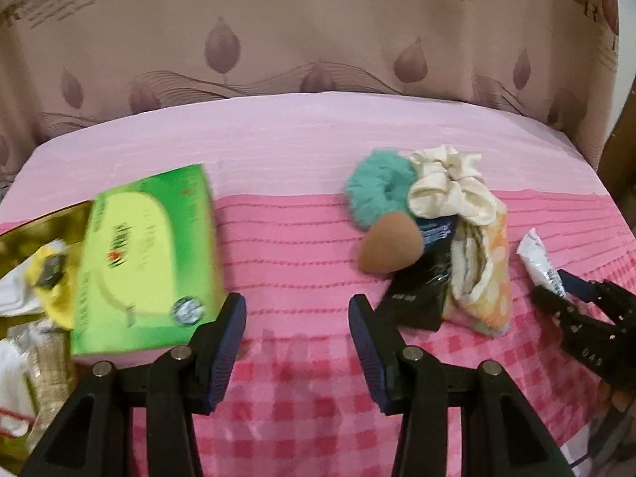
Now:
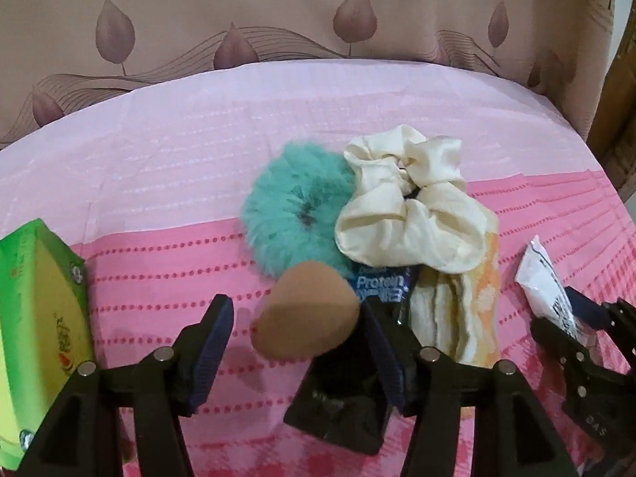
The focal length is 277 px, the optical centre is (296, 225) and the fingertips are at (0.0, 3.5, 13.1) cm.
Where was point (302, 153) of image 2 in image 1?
[385, 154]
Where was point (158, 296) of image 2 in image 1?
[282, 236]
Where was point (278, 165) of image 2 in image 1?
[371, 159]
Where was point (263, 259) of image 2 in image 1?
[362, 214]
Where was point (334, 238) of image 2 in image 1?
[406, 204]
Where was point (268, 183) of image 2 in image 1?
[365, 169]
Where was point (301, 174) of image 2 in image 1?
[385, 167]
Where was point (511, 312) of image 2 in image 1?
[516, 276]
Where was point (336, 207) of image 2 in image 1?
[405, 189]
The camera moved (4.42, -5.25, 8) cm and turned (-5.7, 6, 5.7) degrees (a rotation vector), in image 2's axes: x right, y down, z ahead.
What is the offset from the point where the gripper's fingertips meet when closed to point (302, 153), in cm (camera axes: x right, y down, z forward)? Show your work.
Match in image 1: (385, 154)
Lens distortion: too large to triangulate
Depth ≈ 15.6 cm
Right of the camera = (x - centre x) × depth / focal length = (302 - 296) × 15.6 / 277 = 0.3 cm
Down from the camera = (y - centre y) × depth / focal length = (153 - 225) × 15.6 / 277 = -4.1 cm
Offset = (right, down, depth) - fingertips = (0.3, -4.1, 15.6) - (0.0, 3.5, 13.1) = (0.3, -7.6, 2.5) cm
If I closed now, would that point be between the fingertips? no
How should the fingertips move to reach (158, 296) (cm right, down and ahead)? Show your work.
Match in image 1: (282, 236)
Lens distortion: too large to triangulate
Depth ≈ 14.2 cm
Right of the camera ≈ -7.9 cm
Down from the camera ≈ 4.1 cm
Offset = (right, down, depth) - fingertips = (-7.9, 4.1, 14.2) - (0.0, 3.5, 13.1) = (-7.9, 0.6, 1.1) cm
If I closed now, would that point be between the fingertips? no
